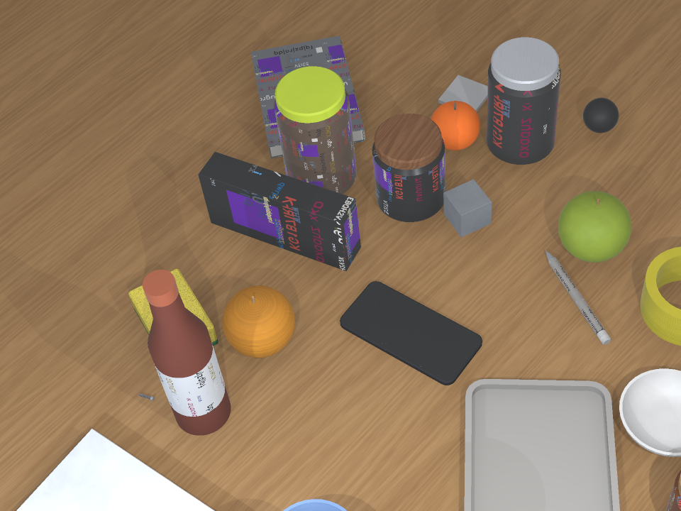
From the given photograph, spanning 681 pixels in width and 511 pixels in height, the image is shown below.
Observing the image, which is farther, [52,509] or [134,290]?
[134,290]

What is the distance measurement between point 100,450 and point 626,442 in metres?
0.535

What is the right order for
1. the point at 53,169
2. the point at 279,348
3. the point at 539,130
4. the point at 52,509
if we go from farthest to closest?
1. the point at 53,169
2. the point at 539,130
3. the point at 279,348
4. the point at 52,509

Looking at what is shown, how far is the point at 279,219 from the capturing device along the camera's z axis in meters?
1.333

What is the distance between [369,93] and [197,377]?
526 mm

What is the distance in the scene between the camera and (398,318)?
1296 millimetres

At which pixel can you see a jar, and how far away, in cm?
(316, 128), 131.3 cm

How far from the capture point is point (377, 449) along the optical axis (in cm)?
120.9

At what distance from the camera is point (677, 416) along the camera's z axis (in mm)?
1200

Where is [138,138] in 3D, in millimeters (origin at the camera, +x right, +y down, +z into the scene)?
(-258, -150, 1508)

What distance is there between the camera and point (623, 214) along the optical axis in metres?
1.287

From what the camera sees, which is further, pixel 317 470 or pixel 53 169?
pixel 53 169

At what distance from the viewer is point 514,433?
120.4cm

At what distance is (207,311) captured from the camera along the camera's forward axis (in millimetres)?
1333

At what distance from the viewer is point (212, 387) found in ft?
3.881

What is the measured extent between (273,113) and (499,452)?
53.6 centimetres

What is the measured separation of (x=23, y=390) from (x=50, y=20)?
612mm

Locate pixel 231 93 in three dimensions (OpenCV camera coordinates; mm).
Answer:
(-143, -212, 1544)
